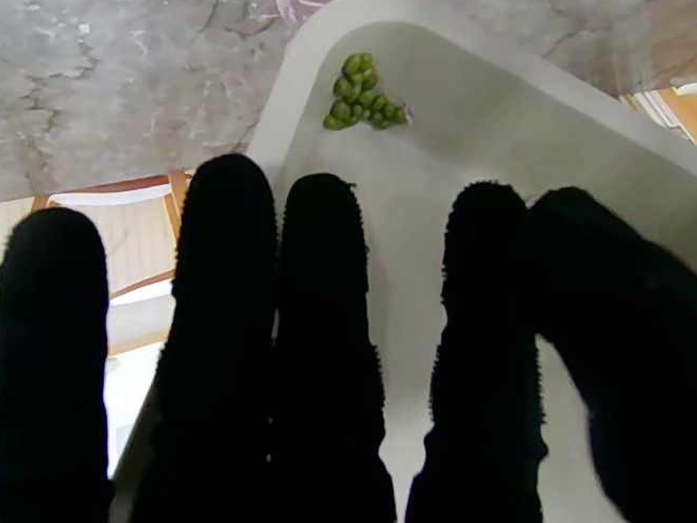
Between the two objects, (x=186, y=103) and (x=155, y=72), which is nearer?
(x=155, y=72)

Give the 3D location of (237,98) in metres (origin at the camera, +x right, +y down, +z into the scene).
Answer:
(-0.095, -0.139, 0.486)

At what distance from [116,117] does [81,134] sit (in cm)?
4.1

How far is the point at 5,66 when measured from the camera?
373 mm

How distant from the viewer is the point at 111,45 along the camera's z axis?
37.9 cm

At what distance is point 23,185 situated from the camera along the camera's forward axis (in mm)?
558

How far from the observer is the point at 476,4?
434 mm

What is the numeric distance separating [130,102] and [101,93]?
27 millimetres

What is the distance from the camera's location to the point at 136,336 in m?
0.541

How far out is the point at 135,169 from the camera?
0.579m

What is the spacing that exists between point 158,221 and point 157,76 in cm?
20.5

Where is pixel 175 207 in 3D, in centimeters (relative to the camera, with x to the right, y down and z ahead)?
(-18.2, -5.7, 60.4)

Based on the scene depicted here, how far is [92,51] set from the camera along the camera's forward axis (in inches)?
14.93

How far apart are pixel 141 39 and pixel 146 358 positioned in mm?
286

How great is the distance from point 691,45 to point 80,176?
25.10 inches

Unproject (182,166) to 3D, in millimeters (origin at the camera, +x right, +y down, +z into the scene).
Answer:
(-175, -100, 601)

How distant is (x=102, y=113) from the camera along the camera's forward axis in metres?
0.458

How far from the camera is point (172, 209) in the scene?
603mm

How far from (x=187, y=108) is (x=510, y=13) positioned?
277 millimetres
